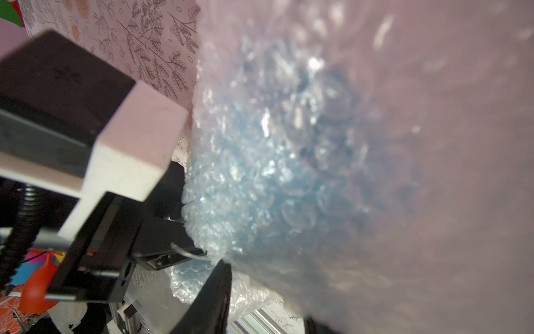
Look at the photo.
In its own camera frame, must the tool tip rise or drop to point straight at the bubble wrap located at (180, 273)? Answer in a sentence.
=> In this camera frame, the fingers aim at the bubble wrap located at (180, 273) once they move down.
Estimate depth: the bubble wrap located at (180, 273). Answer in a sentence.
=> Relative to the camera, the bubble wrap located at (180, 273) sits at a depth of 151 mm.
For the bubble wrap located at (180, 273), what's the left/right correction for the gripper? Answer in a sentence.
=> The TCP must translate sideways to align with the bubble wrap located at (180, 273), by 68 mm left.
